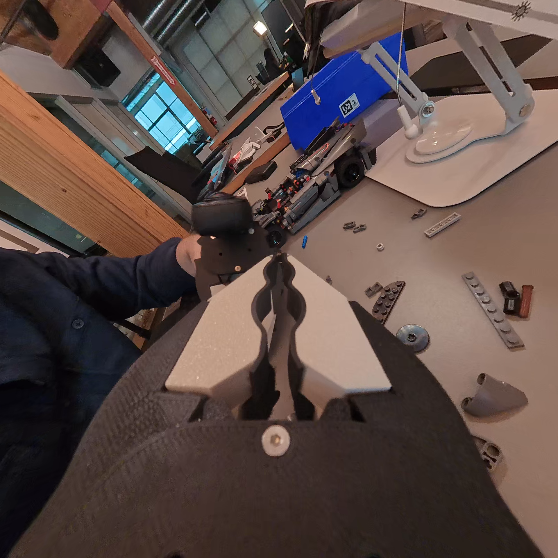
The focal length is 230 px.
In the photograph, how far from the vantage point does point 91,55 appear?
4204mm

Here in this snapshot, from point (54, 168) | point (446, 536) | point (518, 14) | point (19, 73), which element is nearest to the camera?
point (446, 536)

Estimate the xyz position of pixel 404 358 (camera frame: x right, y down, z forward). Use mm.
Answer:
(39, 25, 72)

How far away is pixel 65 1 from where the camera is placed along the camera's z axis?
131.32 inches

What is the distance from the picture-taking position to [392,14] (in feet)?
0.601

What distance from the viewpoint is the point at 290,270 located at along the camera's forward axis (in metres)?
0.118

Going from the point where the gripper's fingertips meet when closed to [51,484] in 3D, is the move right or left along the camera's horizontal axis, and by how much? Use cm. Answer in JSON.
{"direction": "left", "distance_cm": 26.6}

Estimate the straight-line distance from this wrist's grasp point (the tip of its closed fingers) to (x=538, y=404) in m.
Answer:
0.167

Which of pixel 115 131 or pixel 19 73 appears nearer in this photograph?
pixel 19 73

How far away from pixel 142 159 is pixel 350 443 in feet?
5.683

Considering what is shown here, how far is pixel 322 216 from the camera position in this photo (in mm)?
387

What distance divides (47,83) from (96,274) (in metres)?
4.790

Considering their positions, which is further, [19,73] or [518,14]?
[19,73]

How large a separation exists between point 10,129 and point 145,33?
18.925 ft

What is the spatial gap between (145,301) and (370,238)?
0.408 metres

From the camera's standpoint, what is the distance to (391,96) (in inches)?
20.03

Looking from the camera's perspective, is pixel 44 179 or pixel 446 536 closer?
pixel 446 536

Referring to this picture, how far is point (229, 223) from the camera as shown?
6.70 inches

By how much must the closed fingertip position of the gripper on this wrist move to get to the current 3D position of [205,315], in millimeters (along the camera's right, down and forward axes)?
(-28, 29, -65)

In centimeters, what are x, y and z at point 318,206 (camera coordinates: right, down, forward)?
(6.5, -11.9, 38.4)

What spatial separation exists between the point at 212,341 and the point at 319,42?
0.437 meters

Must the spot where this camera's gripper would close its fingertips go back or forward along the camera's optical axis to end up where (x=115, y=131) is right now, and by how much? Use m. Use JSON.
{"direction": "forward", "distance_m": 4.031}

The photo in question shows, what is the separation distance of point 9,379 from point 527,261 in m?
0.529

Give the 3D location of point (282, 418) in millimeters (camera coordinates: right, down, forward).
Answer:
(3, 129, 216)

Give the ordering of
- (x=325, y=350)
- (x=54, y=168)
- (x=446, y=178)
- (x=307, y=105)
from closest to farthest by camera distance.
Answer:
(x=325, y=350), (x=446, y=178), (x=307, y=105), (x=54, y=168)

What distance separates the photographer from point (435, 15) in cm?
16.8

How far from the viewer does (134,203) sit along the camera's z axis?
77.8cm
